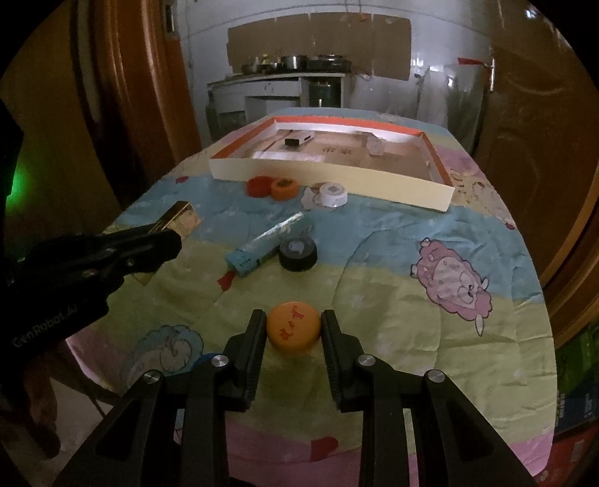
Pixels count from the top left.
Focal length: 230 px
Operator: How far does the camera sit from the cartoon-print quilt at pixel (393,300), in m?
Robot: 0.151 meters
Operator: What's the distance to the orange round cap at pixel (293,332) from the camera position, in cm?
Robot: 11.1 centimeters
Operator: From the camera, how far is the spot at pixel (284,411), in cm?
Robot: 10.7 centimeters
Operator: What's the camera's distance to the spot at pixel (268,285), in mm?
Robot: 169 millimeters
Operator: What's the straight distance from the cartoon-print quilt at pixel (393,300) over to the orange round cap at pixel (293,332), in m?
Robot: 0.081 meters
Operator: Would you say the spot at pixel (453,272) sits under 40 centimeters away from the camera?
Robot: Yes
